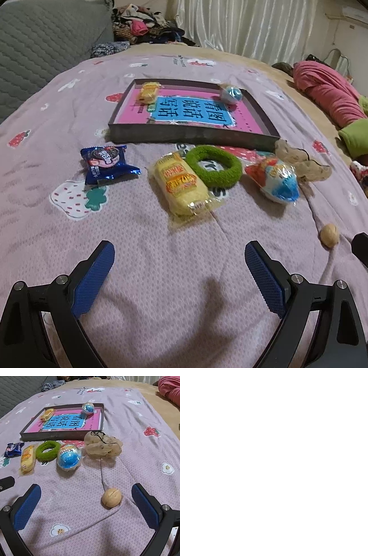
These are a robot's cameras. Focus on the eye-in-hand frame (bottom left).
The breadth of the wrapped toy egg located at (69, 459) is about 2.0 inches.
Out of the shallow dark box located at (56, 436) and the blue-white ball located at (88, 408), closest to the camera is the shallow dark box.
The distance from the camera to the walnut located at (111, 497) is 6.7 inches.
